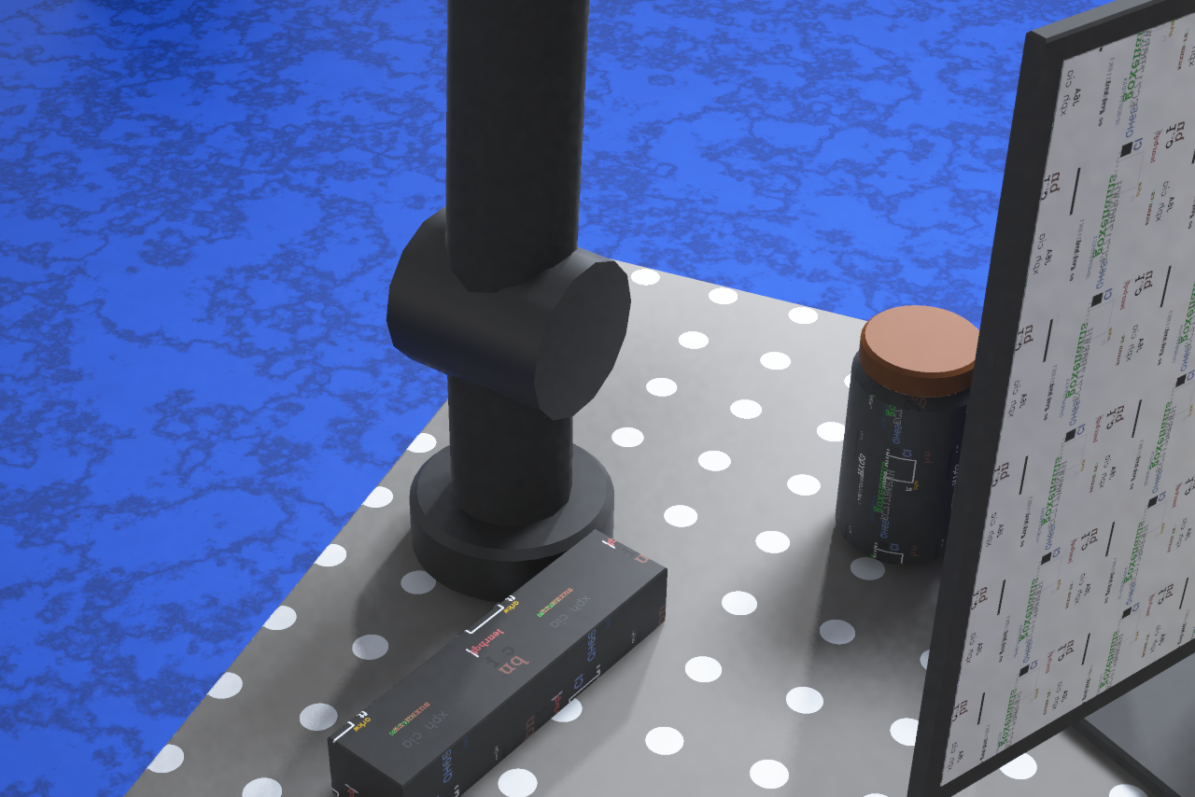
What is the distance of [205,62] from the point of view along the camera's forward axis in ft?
9.542

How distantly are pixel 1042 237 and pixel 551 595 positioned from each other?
0.392 m

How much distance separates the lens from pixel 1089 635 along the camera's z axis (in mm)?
788

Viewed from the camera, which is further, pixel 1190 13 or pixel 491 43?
pixel 491 43

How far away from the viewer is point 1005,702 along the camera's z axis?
30.52 inches

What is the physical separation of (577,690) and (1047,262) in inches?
15.41

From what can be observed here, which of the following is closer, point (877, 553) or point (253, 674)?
point (253, 674)

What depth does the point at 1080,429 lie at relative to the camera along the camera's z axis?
0.705 metres

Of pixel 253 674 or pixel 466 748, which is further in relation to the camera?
pixel 253 674

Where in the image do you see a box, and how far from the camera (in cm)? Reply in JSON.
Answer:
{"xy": [502, 676], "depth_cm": 91.5}

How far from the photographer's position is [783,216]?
2593 millimetres

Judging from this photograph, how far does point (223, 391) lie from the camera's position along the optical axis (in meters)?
2.275

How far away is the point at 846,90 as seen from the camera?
9.421 feet

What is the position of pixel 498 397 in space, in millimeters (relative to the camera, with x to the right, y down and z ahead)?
(-47, -1, 953)

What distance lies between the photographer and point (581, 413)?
1.133 metres

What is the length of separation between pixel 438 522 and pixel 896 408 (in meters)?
0.232

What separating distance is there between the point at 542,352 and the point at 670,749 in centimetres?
19.3

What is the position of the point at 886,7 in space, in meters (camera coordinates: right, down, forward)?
(0.442, -0.597, 3.086)
